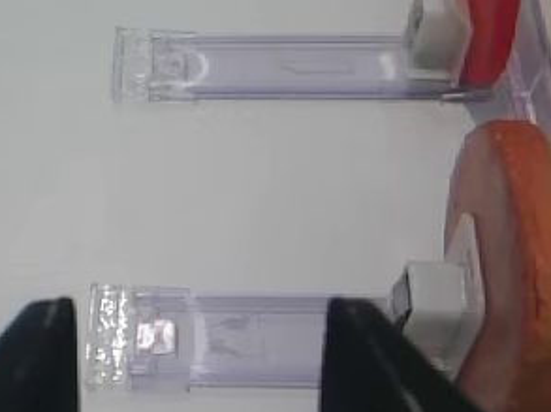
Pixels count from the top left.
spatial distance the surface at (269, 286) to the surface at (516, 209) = 12 cm
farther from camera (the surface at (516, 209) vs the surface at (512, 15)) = the surface at (512, 15)
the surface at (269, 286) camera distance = 36 cm
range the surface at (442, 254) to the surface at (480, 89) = 8 cm
